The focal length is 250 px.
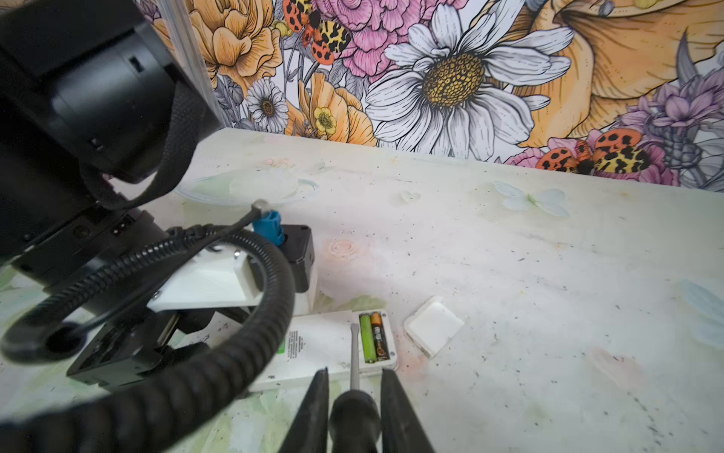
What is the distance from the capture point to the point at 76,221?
12.6cm

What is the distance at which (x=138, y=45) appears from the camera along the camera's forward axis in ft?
0.36

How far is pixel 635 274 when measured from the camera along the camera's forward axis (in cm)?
28.2

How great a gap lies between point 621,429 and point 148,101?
1.144 feet

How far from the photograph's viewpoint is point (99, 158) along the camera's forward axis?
118 mm

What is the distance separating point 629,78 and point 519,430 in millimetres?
491

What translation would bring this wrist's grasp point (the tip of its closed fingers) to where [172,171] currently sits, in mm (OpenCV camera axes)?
(-85, -81, 25)

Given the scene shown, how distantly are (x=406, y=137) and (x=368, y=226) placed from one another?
28.4 cm

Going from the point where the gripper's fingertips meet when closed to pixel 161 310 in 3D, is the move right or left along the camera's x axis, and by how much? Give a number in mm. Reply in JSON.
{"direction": "left", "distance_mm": 109}

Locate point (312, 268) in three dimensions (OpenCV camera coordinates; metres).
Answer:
(-0.025, 0.016, 0.148)

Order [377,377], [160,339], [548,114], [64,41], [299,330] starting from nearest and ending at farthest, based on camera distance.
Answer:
[64,41], [160,339], [377,377], [299,330], [548,114]

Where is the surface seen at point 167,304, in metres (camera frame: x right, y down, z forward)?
(-0.105, 0.034, 0.141)

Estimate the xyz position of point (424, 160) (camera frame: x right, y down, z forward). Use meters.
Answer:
(0.141, -0.150, 0.513)

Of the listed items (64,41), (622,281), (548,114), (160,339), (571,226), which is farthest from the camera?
(548,114)

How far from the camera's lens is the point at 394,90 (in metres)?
0.51

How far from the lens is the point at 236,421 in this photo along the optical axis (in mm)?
195

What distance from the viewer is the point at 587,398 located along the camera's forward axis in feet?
0.64

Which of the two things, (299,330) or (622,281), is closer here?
(299,330)

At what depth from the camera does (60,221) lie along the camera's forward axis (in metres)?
0.12

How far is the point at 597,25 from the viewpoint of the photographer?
14.08 inches

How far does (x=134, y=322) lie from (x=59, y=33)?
0.421ft

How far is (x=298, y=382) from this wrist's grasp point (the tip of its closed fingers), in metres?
0.14

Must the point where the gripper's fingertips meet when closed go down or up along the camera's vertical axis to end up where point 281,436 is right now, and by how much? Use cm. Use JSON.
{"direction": "down", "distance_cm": 8.5}

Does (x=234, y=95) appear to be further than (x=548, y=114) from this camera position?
Yes

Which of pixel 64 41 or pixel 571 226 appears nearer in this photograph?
pixel 64 41

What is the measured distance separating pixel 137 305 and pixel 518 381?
0.28 meters

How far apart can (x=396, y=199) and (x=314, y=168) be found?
0.632 feet
